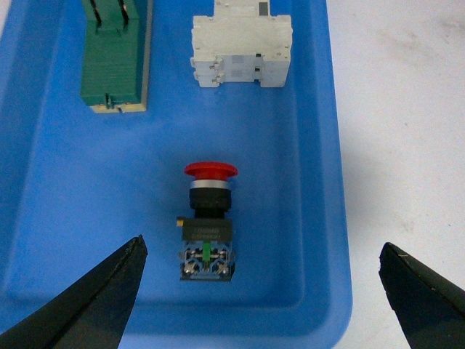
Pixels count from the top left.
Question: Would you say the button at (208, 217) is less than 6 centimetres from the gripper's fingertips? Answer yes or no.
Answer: No

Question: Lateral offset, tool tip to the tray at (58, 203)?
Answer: 14.3 centimetres left, approximately.

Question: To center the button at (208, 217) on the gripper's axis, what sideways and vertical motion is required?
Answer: Go 2.4 centimetres left and 4.7 centimetres down.

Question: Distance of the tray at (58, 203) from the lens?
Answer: Looks like 22.3 centimetres.

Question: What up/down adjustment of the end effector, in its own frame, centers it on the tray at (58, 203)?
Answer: The gripper should go 5.9 centimetres down.

